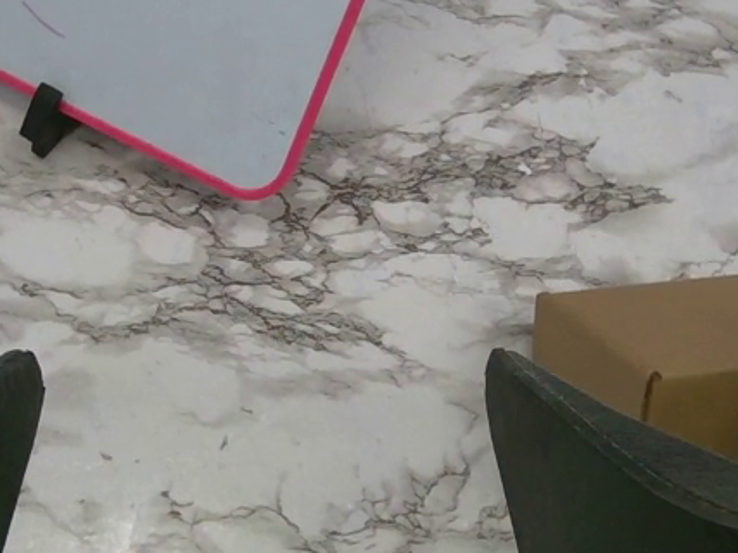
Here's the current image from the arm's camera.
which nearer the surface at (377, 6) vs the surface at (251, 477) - the surface at (251, 477)
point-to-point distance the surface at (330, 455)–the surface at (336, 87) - 22.4 cm
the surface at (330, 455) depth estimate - 36.2 cm
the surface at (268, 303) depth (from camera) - 38.9 cm
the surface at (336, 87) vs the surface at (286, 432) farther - the surface at (336, 87)
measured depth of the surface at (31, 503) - 32.4 cm
